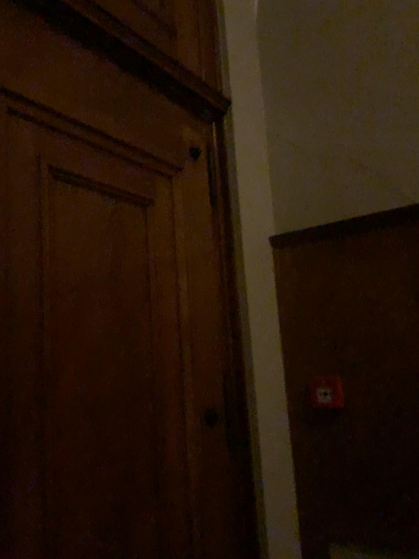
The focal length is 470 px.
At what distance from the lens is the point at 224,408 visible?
1.92 metres

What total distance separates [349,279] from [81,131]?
1305mm

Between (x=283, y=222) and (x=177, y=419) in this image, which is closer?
(x=177, y=419)

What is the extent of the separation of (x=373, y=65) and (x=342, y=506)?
6.54ft

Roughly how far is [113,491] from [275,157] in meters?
1.73

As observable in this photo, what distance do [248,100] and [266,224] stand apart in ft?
2.16

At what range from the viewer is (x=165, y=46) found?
1941 mm

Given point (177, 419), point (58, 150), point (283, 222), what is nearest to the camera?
point (58, 150)

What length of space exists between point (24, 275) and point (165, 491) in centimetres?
88

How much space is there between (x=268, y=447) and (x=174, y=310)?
2.64 ft

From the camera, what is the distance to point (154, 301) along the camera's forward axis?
1.67m

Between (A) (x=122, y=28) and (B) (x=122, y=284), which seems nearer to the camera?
(B) (x=122, y=284)

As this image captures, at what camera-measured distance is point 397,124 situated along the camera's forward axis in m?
2.08

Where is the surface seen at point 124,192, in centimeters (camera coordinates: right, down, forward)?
(-29, -28, 162)

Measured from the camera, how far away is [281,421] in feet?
7.09

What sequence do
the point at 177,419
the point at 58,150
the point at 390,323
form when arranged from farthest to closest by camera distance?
the point at 390,323 → the point at 177,419 → the point at 58,150

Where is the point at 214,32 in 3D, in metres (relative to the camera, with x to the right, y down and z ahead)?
(0.03, -1.18, 2.29)

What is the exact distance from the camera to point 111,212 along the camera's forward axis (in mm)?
1569

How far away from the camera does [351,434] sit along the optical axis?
2.03 metres

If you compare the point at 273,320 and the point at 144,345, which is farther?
the point at 273,320

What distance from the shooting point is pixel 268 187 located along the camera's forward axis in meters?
2.38

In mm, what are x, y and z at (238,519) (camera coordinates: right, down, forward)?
(117, 986, 1869)

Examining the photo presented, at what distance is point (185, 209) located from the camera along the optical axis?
6.20 ft
